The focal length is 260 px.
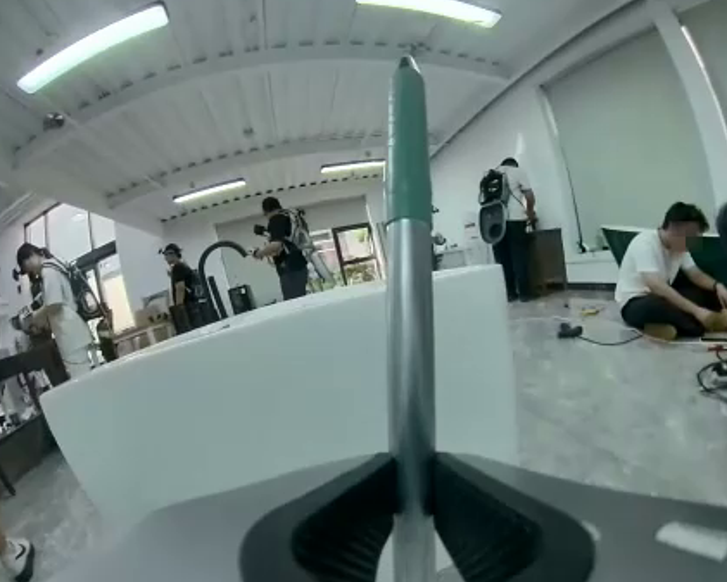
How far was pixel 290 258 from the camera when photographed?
2496 millimetres

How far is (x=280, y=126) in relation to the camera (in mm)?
3348

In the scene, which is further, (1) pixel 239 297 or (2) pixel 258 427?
(1) pixel 239 297

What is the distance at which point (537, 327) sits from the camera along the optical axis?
1.560 metres

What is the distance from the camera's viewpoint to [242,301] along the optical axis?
503.4cm

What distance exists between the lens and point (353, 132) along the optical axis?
3853mm

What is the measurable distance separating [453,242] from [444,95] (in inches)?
97.33

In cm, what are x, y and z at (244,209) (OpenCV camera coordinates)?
(-241.2, -165.7, 521.5)

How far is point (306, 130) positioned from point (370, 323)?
409.8 centimetres

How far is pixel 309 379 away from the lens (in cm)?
28.5

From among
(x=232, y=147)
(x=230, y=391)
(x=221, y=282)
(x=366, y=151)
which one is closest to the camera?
(x=230, y=391)

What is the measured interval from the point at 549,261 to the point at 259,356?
3154 millimetres

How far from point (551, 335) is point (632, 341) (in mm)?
491

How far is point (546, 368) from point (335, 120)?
3892 millimetres

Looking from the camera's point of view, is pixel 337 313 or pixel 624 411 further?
pixel 624 411

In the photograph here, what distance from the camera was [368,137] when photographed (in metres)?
4.010

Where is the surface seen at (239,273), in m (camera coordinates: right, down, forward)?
(-2.478, -0.382, 5.177)

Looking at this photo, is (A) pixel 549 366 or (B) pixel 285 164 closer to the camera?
(A) pixel 549 366

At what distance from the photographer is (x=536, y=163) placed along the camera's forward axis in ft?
8.651

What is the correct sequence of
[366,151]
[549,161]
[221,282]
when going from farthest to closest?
[221,282] > [366,151] > [549,161]

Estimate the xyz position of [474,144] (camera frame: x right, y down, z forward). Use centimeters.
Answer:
(157.1, -229.4, 355.5)

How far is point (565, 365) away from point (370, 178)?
5.332 m

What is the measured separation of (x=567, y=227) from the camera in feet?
7.928
